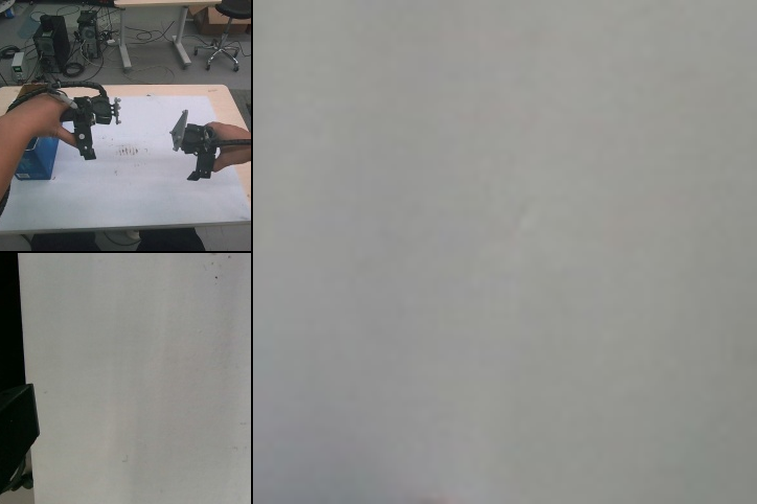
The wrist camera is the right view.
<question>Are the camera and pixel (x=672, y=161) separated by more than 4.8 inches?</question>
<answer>Yes</answer>
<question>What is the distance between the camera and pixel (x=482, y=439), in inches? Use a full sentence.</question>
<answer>In camera coordinates, pixel (x=482, y=439) has a depth of 12.7 inches.</answer>
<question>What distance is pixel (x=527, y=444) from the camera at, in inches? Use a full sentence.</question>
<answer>Pixel (x=527, y=444) is at a depth of 12.7 inches.</answer>
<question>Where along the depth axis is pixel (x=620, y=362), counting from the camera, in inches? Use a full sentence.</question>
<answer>Relative to the camera, pixel (x=620, y=362) sits at a depth of 12.4 inches.</answer>
